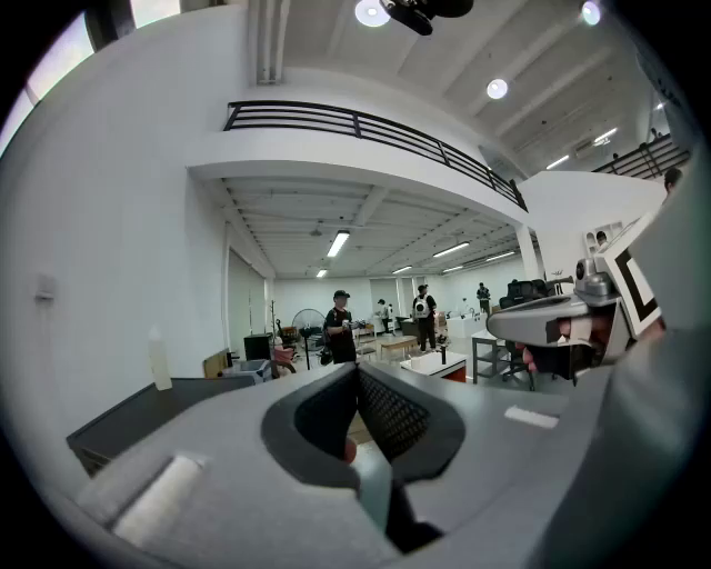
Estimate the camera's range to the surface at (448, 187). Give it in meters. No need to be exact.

Approx. 1.8m

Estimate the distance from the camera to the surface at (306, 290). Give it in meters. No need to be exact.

Approx. 5.2m

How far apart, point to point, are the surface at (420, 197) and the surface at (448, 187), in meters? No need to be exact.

Approx. 0.6m

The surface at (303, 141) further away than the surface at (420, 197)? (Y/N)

N

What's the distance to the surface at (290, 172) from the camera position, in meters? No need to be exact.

Approx. 1.3m

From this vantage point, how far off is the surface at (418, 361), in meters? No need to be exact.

Approx. 1.5m

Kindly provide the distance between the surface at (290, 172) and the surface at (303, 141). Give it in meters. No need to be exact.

Approx. 0.3m

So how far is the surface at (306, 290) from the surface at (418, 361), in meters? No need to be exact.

Approx. 4.3m

